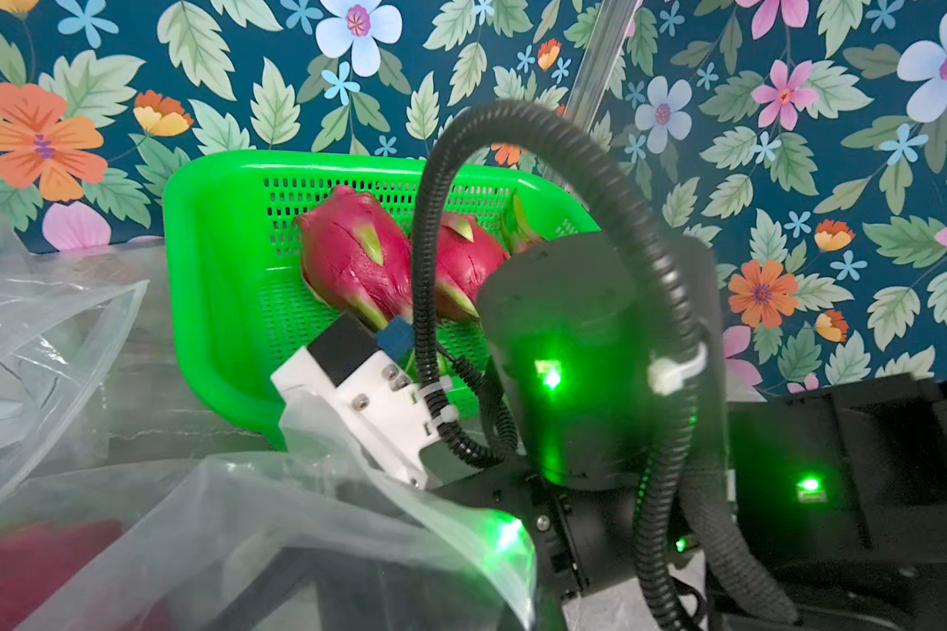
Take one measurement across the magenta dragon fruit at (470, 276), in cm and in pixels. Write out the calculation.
Actual size ~ 8.7 cm
Edge pixels: (467, 319), (475, 220)
Size in the image = sqrt((475 - 467)**2 + (319 - 220)**2) = 99 px
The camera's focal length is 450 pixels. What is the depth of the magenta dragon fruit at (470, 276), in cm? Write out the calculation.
Distance = focal length * actual size / size in the image = 450 * 8.7 / 99 = 39.5 cm
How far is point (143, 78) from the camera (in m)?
0.359
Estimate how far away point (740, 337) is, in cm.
64.9
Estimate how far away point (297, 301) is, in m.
0.415
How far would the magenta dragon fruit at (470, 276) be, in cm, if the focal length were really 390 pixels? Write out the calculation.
Distance = focal length * actual size / size in the image = 390 * 8.7 / 99 = 34.3 cm
